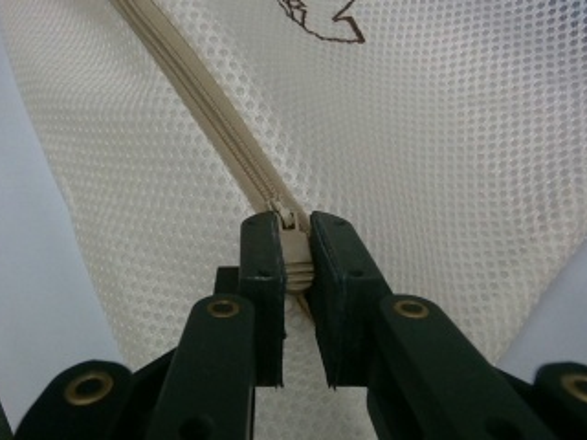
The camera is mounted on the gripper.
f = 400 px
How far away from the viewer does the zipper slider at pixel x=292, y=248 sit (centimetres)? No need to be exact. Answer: 9 cm.
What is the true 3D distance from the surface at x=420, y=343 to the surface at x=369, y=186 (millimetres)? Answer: 100 mm
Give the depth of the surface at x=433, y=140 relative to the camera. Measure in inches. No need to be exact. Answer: That's 7 in.
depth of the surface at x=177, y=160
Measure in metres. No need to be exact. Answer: Approximately 0.12 m.
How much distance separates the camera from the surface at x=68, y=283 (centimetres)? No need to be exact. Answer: 15 cm from the camera.
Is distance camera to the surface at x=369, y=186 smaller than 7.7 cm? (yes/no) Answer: no
